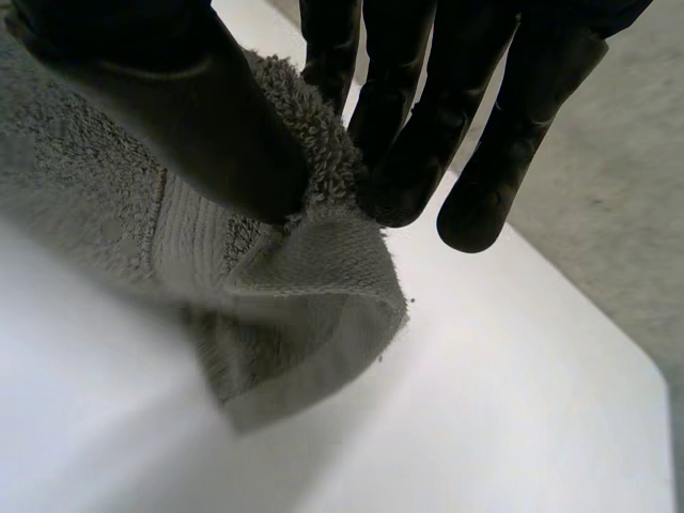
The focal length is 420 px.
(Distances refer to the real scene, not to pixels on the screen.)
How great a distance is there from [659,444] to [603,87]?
44.1 centimetres

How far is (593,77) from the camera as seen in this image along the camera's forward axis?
55.2cm

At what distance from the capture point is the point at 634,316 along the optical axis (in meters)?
0.607

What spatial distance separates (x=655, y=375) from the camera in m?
0.580

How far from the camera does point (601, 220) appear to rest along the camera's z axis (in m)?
0.595

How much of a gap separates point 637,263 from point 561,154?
18.6 centimetres

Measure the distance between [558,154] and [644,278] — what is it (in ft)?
0.694

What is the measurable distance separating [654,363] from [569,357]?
238 millimetres

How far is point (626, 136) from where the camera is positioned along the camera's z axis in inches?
21.68

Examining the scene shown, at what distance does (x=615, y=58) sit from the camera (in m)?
0.534

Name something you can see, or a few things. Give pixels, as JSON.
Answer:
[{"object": "towel", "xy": [289, 310]}]

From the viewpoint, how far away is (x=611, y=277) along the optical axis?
60.9 centimetres

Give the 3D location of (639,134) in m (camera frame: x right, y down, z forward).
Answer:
(0.392, -0.155, 0.542)

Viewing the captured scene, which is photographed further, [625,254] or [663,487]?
[625,254]

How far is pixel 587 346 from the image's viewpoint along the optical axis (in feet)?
1.708

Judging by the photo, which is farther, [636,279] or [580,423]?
[636,279]

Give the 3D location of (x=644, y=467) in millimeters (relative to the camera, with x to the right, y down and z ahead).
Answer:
(310, 217, 422)
